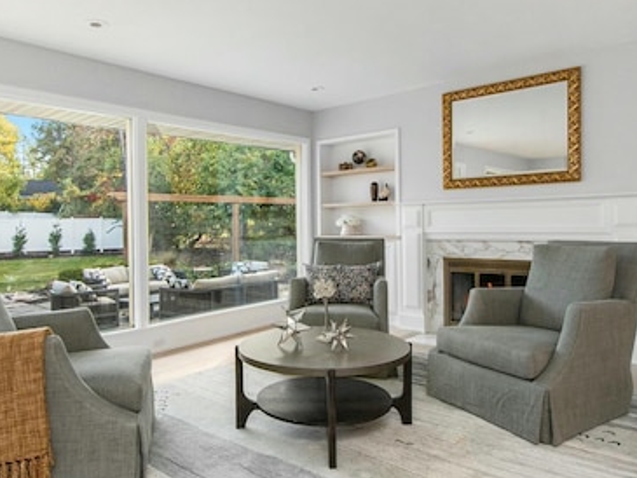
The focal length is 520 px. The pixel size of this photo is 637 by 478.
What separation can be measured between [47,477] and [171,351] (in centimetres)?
242

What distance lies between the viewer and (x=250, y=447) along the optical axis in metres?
2.53

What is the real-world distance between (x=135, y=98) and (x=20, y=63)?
36.4 inches

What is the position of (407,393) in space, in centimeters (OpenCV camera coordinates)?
(47, 82, 281)

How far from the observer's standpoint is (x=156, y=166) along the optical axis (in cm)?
447

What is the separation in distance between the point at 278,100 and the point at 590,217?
124 inches

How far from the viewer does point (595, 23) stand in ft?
11.6

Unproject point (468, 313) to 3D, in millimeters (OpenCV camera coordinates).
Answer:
(939, 461, 3324)

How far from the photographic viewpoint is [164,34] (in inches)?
136

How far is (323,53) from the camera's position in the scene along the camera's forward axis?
3.96 metres

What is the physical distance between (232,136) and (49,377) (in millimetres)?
3527

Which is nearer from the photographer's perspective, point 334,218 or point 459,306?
point 459,306

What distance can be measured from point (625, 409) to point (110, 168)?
12.9ft

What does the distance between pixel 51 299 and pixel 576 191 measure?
423 centimetres

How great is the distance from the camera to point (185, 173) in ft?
15.6

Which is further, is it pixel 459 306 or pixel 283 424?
pixel 459 306

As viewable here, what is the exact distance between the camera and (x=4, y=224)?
11.6 feet

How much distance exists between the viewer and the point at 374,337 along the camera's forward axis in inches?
119

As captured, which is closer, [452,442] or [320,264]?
[452,442]

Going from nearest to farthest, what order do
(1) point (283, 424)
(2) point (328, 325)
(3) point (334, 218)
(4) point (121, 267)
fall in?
(1) point (283, 424) → (2) point (328, 325) → (4) point (121, 267) → (3) point (334, 218)

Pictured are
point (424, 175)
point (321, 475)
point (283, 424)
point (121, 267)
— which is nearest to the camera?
point (321, 475)

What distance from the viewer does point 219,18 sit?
320 centimetres

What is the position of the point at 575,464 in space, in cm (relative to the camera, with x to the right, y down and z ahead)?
(114, 100, 240)
